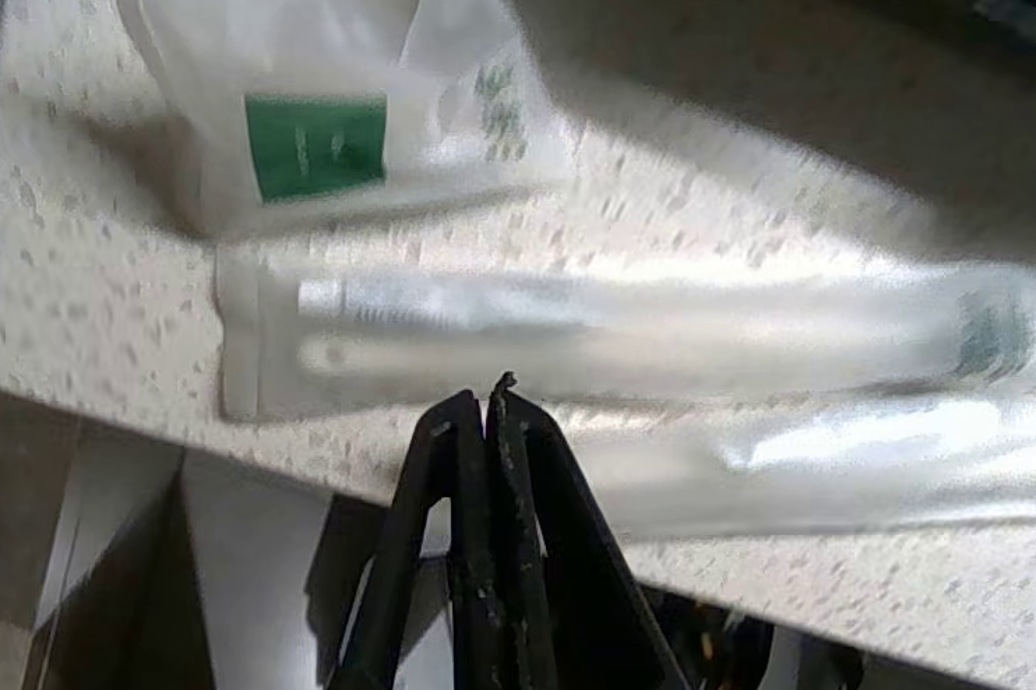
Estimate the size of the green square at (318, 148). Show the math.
Physical size ≈ 2.8 cm
Edges: (250, 148), (383, 148)
Apparent size = 383 - 250 = 133 px
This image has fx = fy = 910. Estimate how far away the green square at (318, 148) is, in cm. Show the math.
Distance from the camera = focal length × physical size / apparent size = 910 × 2.8 / 133 = 19.2 cm
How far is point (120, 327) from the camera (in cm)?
22.8
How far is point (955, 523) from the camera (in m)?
0.260
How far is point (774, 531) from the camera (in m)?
0.249
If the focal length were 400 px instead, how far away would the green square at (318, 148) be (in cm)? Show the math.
Distance from the camera = focal length × physical size / apparent size = 400 × 2.8 / 133 = 8.4 cm
